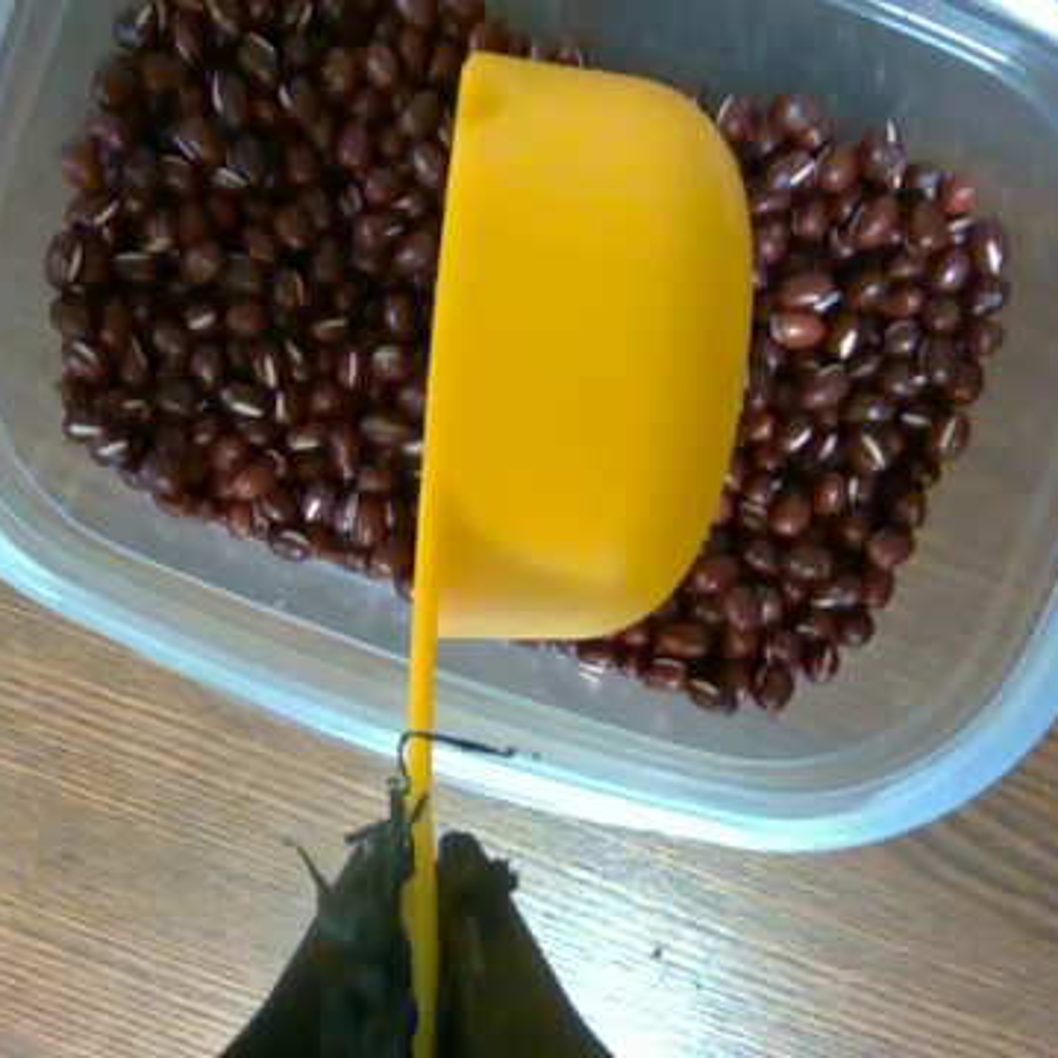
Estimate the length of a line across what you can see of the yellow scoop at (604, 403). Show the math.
True size ≈ 3.4 cm
Edges: (429, 390), (737, 413)
Size in the image = sqrt((737 - 429)^2 + (413 - 390)^2) = 309 px
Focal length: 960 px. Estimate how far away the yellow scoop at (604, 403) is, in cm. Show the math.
Depth = focal length * true size / size in the image = 960 * 3.4 / 309 = 10.6 cm
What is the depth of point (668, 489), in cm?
10.1
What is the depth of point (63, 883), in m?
0.198
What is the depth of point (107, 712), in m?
0.195
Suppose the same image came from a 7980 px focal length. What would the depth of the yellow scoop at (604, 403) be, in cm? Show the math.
Depth = focal length * true size / size in the image = 7980 * 3.4 / 309 = 87.8 cm
